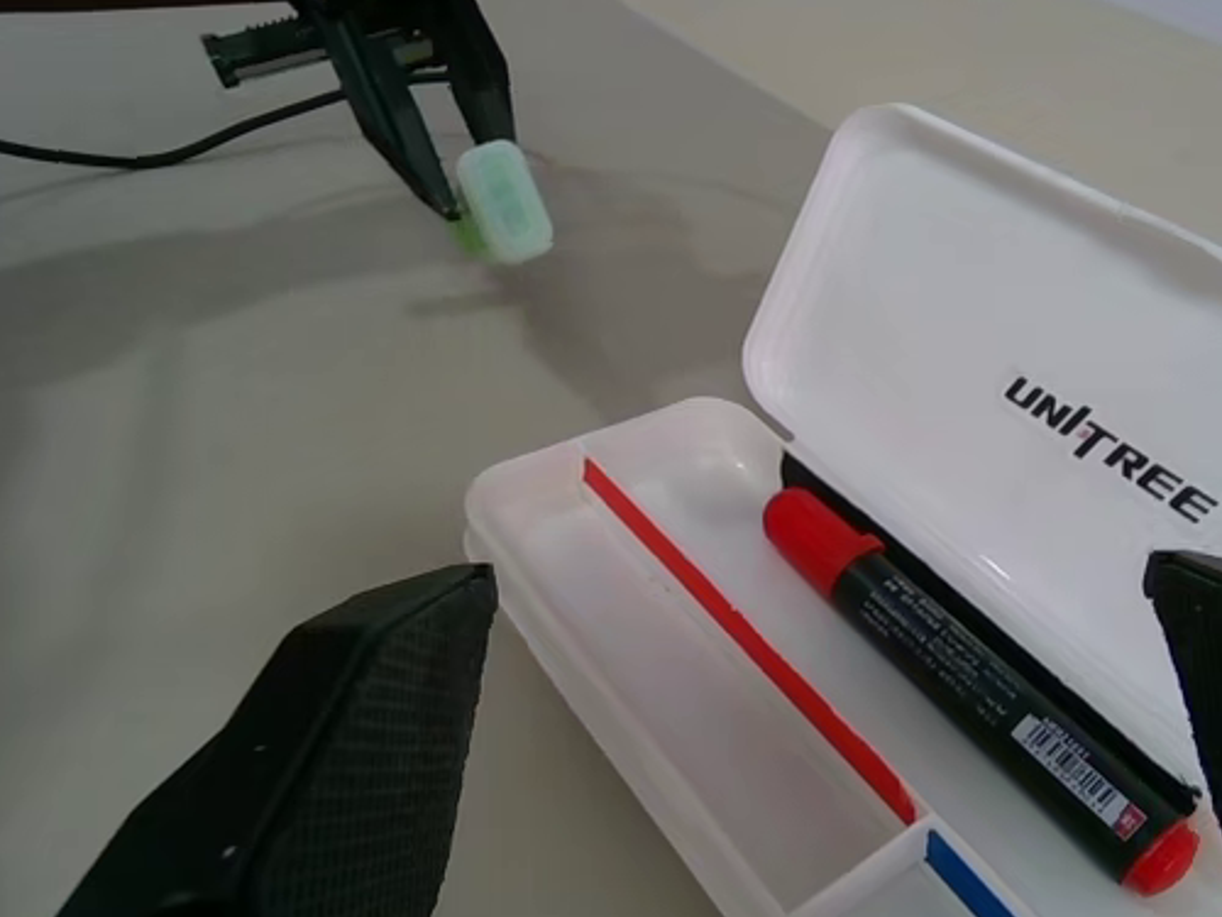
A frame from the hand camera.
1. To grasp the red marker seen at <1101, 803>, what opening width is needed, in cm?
1.6 cm
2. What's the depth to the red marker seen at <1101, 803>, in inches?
7.3 in
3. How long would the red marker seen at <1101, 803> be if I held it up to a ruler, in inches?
4.9 in
